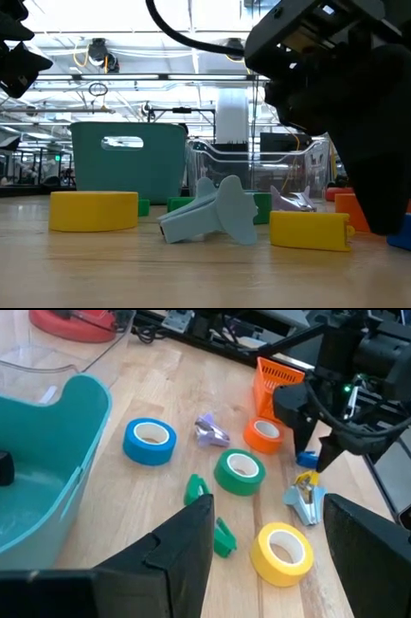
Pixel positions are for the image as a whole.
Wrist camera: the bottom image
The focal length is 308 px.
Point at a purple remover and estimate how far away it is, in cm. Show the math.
Pixel: (211, 431)
Edges: (195, 430), (223, 430)
Size in pixels = 223 − 195 = 28 px
Physical size ≈ 4.1 cm
Distance = focal length × physical size ÷ size in pixels = 308 × 4.1 ÷ 28 = 45.1 cm
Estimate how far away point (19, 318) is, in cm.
51.6
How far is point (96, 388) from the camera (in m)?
0.246
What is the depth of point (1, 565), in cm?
13.6
